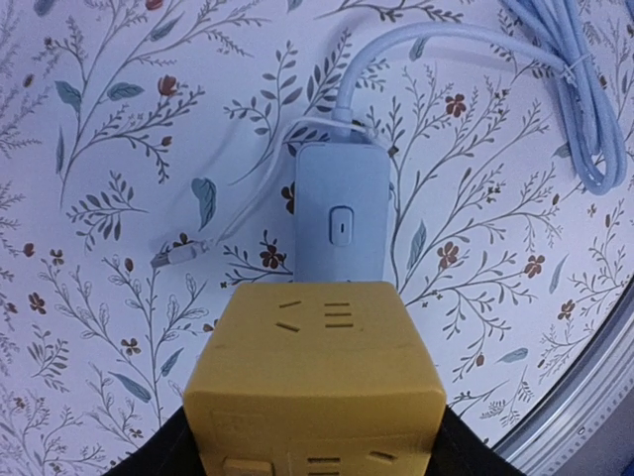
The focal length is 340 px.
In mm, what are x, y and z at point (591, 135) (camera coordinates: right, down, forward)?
(165, -58, 148)

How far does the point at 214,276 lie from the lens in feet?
0.606

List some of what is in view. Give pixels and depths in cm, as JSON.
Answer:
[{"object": "yellow plug", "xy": [315, 377], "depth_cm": 6.7}]

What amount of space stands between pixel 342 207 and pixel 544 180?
0.146 meters

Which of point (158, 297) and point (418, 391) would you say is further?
point (158, 297)

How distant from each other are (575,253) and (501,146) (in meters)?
0.109

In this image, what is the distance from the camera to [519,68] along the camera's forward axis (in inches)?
6.67

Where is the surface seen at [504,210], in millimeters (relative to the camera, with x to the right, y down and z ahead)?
(120, -14, 189)

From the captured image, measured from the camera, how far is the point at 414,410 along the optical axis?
63mm

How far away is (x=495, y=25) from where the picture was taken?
16.2 cm

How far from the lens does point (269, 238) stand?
0.598 feet

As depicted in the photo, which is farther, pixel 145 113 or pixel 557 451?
pixel 557 451

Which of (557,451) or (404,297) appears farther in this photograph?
(557,451)

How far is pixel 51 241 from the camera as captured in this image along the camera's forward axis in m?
0.171

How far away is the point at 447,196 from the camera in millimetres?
185

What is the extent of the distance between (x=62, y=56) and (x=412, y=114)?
0.212 m

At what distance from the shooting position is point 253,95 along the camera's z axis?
6.47 inches

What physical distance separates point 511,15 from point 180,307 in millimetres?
278
